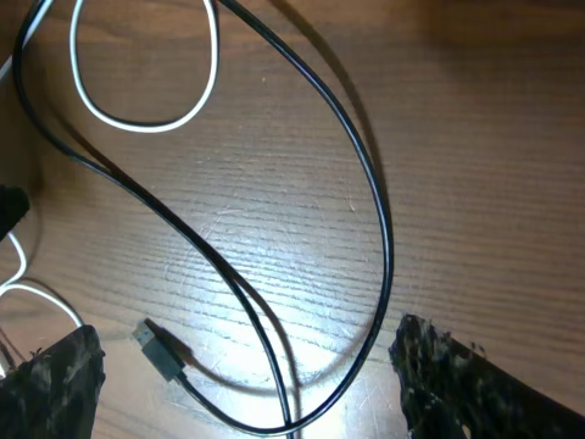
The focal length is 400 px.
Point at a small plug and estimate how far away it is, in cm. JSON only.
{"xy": [163, 359], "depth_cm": 25.5}
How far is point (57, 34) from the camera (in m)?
0.234
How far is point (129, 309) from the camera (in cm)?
26.2
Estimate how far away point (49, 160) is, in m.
0.255
